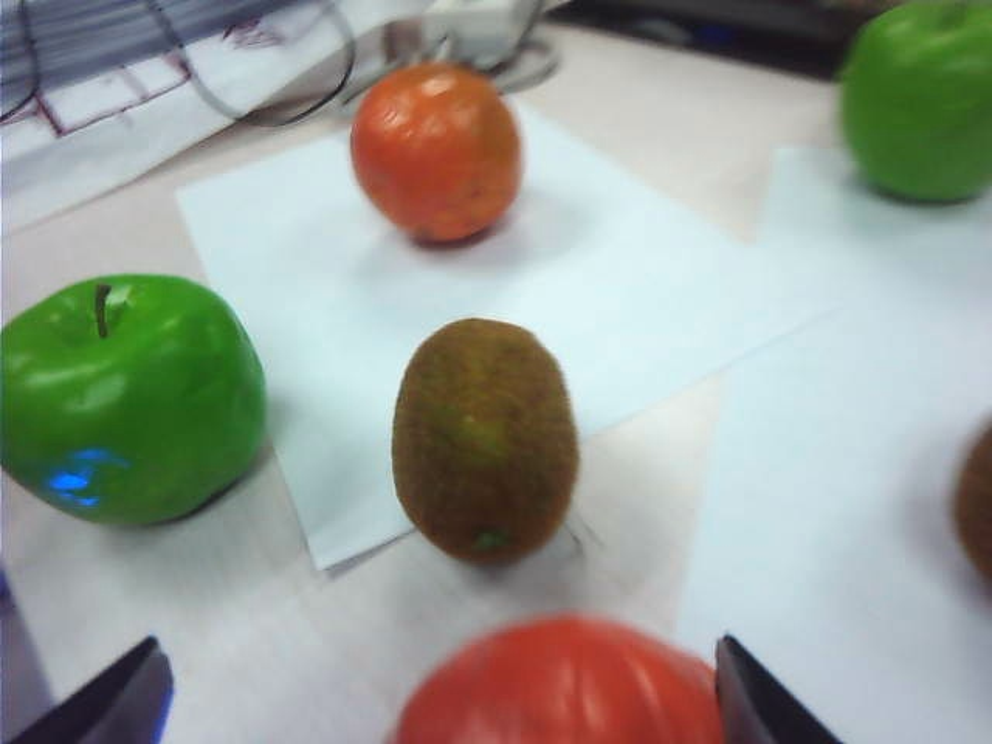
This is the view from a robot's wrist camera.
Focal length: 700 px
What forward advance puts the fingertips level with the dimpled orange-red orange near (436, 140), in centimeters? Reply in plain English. Only counting the approach direction, the dimpled orange-red orange near (436, 140) is forward of the fingertip plane by 23.0 centimeters.
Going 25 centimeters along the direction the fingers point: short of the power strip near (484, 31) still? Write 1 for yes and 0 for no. 1
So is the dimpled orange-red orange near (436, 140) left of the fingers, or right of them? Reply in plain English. The dimpled orange-red orange near (436, 140) lies to the gripper's left.
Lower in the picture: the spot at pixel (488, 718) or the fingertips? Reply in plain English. The spot at pixel (488, 718) is lower in the picture.
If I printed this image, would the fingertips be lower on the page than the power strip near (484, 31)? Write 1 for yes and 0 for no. 1.
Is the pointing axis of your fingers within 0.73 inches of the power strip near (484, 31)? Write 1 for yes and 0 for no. 0
